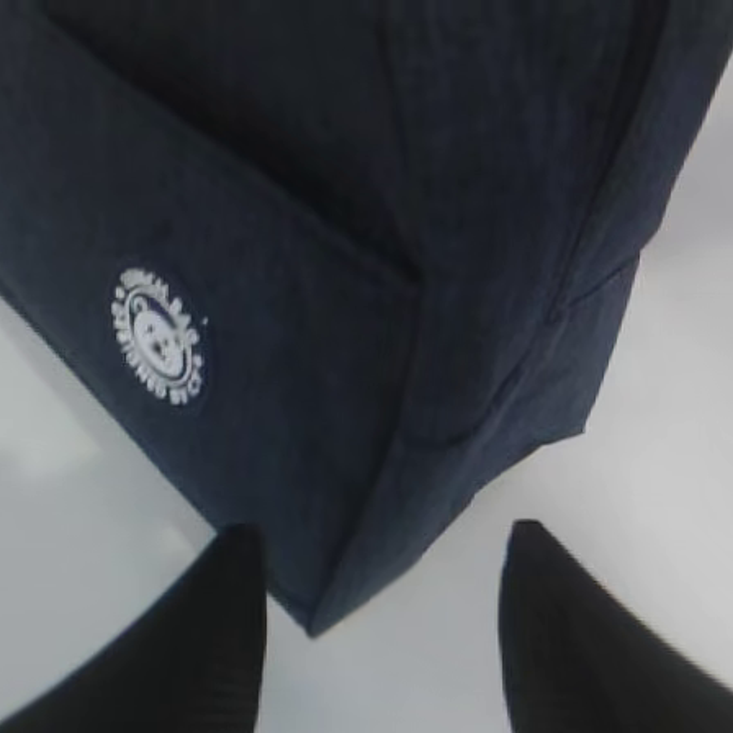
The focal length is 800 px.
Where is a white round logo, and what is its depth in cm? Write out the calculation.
Location: (157, 341)
Edge pixels: (119, 280), (197, 395)
Size in the image = sqrt((197 - 119)**2 + (395 - 280)**2) = 139 px
Real size ~ 3.0 cm
Depth = focal length * real size / size in the image = 800 * 3.0 / 139 = 17.3 cm
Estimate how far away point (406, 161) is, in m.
0.107
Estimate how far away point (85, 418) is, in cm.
25.2
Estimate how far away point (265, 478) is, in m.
0.175
